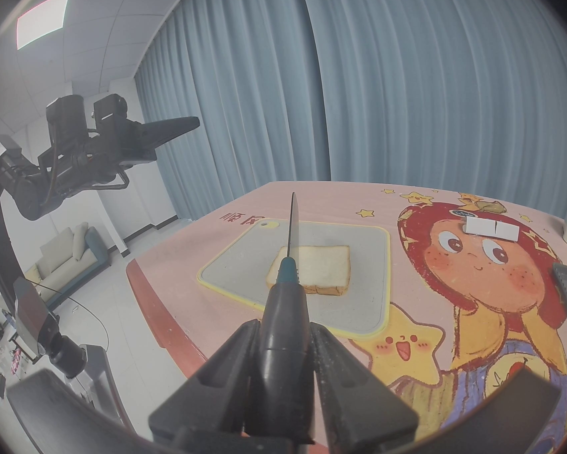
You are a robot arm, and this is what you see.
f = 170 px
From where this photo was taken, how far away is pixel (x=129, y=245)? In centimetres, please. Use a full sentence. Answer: Seen from the camera, pixel (x=129, y=245) lies at a depth of 249.9 centimetres.
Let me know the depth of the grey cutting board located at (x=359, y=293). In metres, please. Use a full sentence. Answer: The distance between the lens and the grey cutting board located at (x=359, y=293) is 0.165 metres.
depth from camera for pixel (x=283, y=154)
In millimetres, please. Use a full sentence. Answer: From the lens, pixel (x=283, y=154) is about 1198 millimetres away.
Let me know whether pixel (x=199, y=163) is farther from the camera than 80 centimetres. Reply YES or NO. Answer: YES
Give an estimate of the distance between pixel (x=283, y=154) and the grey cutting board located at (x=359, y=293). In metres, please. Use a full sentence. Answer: A string stretched from pixel (x=283, y=154) to the grey cutting board located at (x=359, y=293) would measure 1.192 metres.
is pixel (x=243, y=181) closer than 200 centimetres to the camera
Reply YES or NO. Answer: YES
